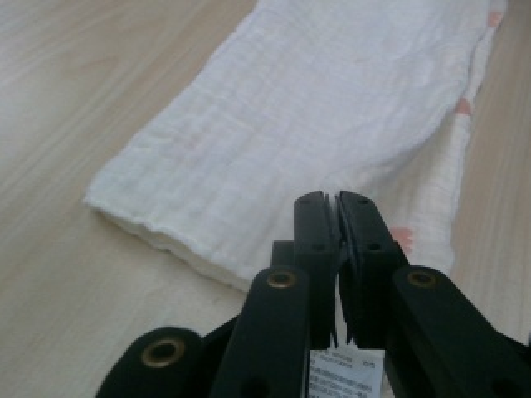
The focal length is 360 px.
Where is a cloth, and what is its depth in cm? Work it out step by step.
Pixel: (324, 103)
Opposite edges: (128, 145), (465, 145)
Size in pixels = 465 - 128 = 337 px
True size ≈ 16.2 cm
Distance from the camera = focal length · true size / size in pixels = 360 · 16.2 / 337 = 17.3 cm
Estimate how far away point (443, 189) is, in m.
0.167
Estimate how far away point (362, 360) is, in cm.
11.5
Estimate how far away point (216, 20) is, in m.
0.215
